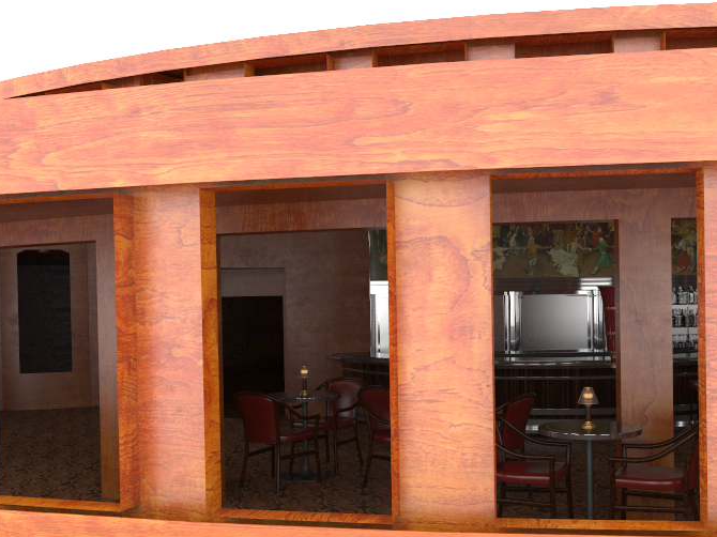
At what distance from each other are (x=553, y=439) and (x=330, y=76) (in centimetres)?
956

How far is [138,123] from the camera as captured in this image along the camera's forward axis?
4209mm

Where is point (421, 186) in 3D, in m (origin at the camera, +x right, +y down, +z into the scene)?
(0.27, -0.35, 4.08)

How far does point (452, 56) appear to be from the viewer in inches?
284

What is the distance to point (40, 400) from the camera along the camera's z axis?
13.9 meters

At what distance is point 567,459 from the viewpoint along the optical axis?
6139mm

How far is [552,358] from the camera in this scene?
13087 millimetres

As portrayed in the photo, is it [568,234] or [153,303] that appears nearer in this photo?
[153,303]

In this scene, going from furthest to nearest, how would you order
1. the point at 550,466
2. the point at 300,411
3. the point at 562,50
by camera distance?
the point at 300,411, the point at 562,50, the point at 550,466

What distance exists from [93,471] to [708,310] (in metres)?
6.46

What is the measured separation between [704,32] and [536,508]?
3529 mm

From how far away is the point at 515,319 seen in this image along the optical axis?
15745mm

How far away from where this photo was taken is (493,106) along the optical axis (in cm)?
381

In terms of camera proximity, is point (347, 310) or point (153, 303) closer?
point (153, 303)

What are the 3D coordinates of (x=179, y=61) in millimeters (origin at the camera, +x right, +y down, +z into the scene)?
(-1367, -1578, 7378)

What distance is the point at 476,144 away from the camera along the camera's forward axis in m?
3.82

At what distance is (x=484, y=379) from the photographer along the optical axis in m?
4.00

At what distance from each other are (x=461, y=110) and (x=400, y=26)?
10.2 feet

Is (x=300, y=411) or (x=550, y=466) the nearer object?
(x=550, y=466)

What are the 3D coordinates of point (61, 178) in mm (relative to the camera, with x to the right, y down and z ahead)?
(-1336, -405, 4340)

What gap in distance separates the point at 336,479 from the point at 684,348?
31.4 feet

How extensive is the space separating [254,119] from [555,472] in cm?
309

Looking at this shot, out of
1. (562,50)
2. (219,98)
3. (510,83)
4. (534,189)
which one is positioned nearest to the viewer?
(510,83)
